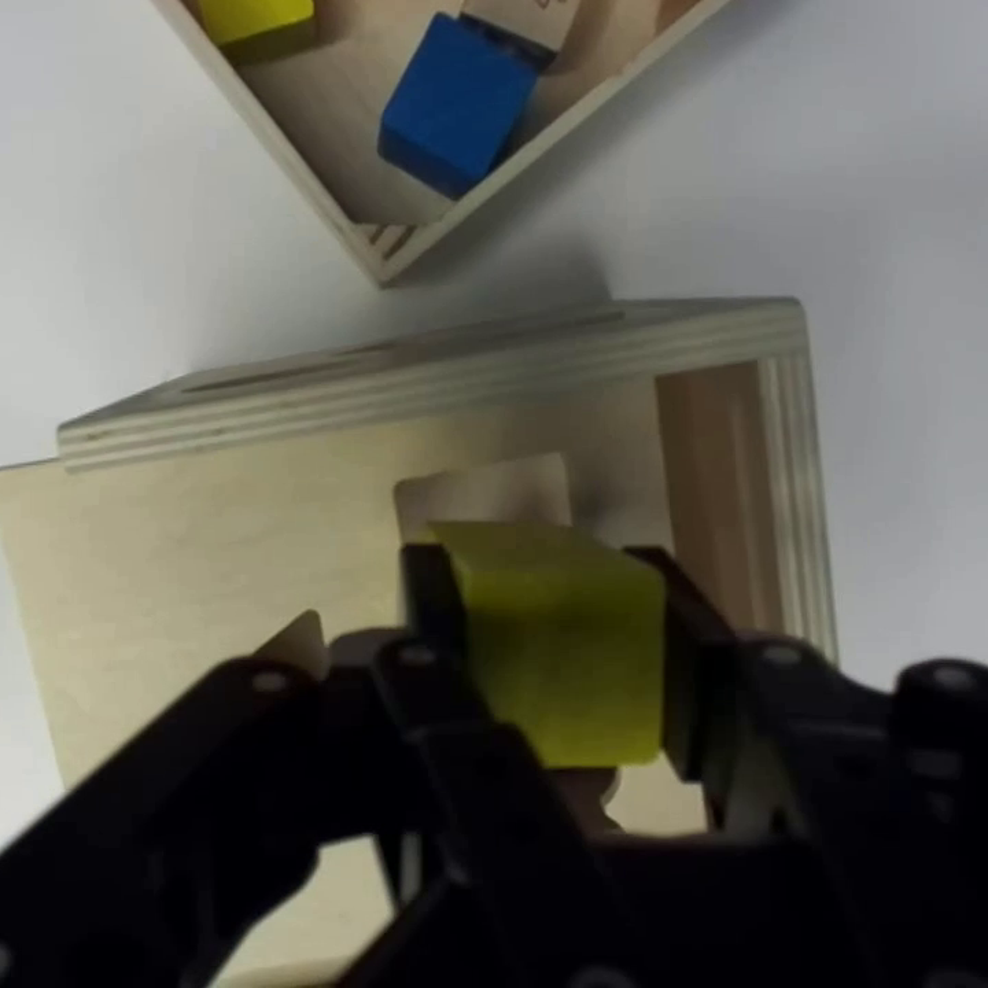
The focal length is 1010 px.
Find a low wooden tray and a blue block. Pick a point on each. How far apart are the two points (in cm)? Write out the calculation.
Low wooden tray: at (306, 98), depth ≈ 30.8 cm
Blue block: at (459, 100), depth ≈ 25.1 cm
Difference across the image ≈ 4.7 cm
Depth difference = 30.8 − 25.1 = 5.7 cm
Straight-line distance = √(difference across the image² + depth difference²) = √(4.7² + 5.7²) = 7.4 cm
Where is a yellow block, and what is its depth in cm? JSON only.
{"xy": [563, 598], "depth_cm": 14.7}
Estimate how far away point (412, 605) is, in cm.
14.8
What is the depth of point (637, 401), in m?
0.198
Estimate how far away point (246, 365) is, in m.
0.321
